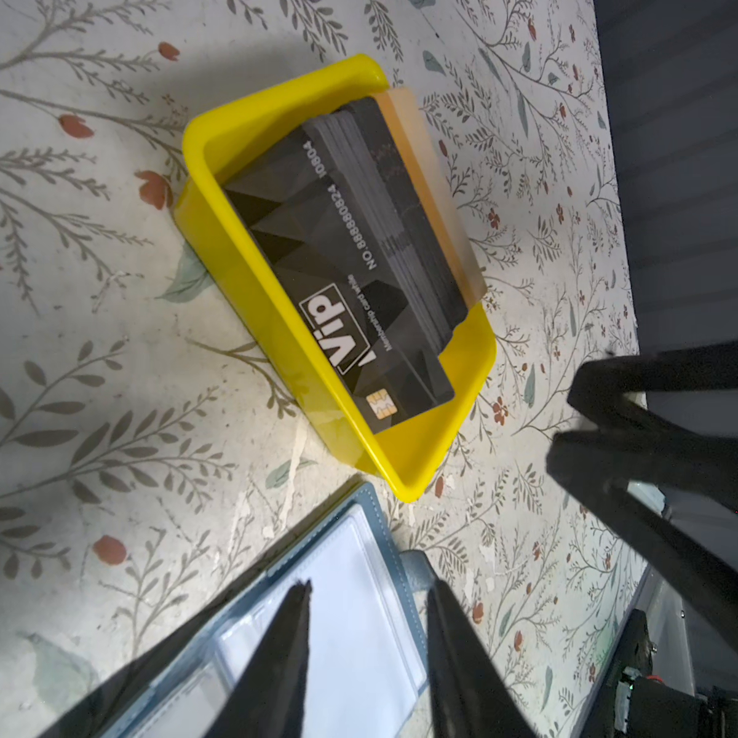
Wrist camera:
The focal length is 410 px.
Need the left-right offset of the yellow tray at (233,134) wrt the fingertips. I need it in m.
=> The arm's lateral step to align the jaws with the yellow tray at (233,134) is 0.036 meters to the left.
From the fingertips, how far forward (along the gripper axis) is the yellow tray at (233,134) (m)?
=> The approach depth from the fingertips to the yellow tray at (233,134) is about 0.068 meters.
